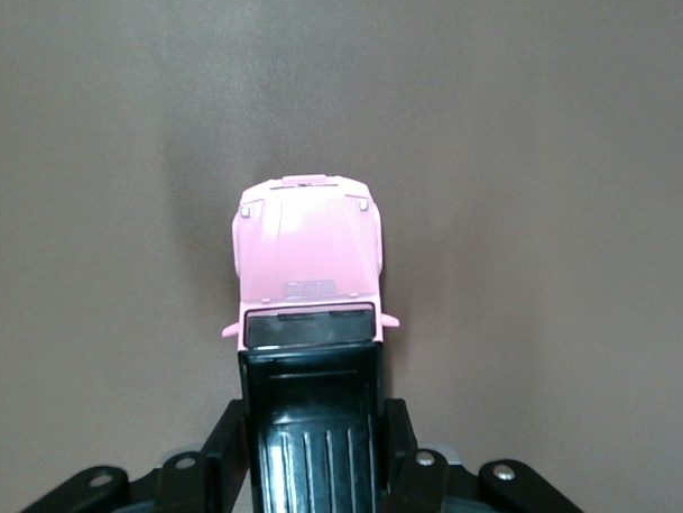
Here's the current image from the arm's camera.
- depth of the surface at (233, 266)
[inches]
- Roughly 6.8in
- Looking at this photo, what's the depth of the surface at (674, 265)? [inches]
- Roughly 7.1in
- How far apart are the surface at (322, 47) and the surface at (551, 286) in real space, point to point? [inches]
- Roughly 5.2in
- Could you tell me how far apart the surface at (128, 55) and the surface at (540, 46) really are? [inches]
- Roughly 6.2in
